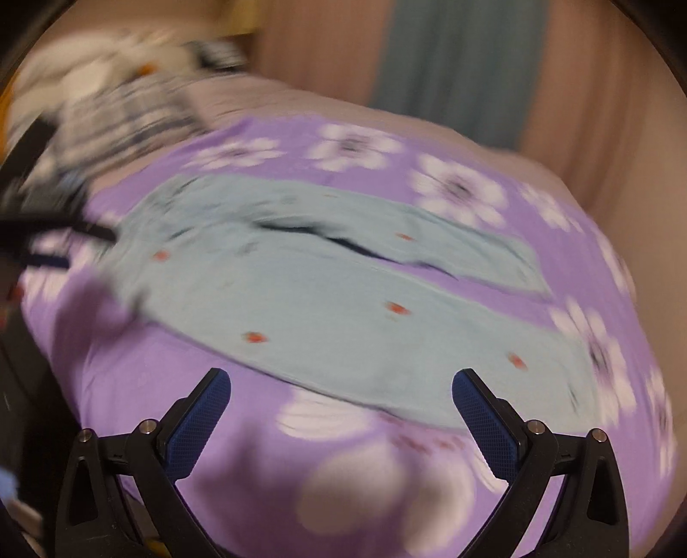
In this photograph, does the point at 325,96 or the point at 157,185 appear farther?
the point at 325,96

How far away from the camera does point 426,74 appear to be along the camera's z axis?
97.0cm

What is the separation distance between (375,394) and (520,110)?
1536 mm

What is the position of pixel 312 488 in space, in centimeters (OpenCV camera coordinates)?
(-2.0, 12.8, 14.0)

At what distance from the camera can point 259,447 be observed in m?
0.154

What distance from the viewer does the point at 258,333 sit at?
22.6cm

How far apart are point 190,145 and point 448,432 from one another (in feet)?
2.798

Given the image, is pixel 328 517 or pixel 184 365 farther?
pixel 184 365

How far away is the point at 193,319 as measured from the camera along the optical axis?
21.7 centimetres

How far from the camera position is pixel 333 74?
1.116 metres

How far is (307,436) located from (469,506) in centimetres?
14.4

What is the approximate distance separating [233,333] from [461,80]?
59.55 inches

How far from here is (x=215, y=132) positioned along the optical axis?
674 millimetres

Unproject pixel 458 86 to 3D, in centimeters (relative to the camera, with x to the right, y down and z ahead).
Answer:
(59.8, -107.0, 95.0)

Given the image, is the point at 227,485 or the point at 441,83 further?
the point at 441,83

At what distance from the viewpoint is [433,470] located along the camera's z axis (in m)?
0.164

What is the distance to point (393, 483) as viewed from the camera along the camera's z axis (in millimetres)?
153
